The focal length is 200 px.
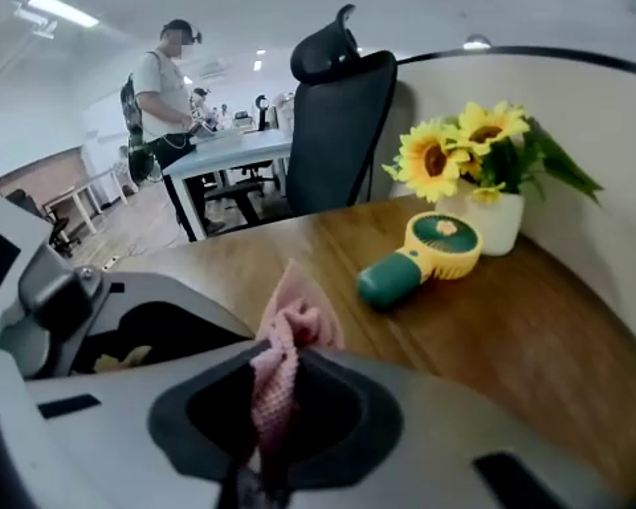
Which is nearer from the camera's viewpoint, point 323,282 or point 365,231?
point 323,282

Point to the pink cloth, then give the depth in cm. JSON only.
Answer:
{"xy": [280, 362], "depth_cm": 9.0}

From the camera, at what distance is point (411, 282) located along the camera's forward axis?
6.69 inches

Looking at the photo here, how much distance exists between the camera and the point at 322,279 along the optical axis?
0.685 feet

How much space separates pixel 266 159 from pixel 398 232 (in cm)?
86.3

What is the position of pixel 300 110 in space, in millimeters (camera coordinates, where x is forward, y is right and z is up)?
(634, -50, 530)

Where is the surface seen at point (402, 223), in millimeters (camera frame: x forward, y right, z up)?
(285, 123, 44)

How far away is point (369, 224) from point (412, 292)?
4.93 inches

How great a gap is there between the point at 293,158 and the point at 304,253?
0.622 m

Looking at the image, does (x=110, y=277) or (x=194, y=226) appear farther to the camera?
(x=194, y=226)

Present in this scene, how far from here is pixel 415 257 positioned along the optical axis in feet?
0.581

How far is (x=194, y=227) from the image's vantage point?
3.382 ft

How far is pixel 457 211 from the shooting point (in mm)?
218

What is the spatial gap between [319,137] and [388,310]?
0.549m

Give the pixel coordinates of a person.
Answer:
[164,85]

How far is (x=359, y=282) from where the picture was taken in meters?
0.179

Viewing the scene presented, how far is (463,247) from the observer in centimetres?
17.5

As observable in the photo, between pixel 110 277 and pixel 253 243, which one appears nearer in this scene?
pixel 110 277

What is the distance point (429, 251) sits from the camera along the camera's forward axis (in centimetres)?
17.7
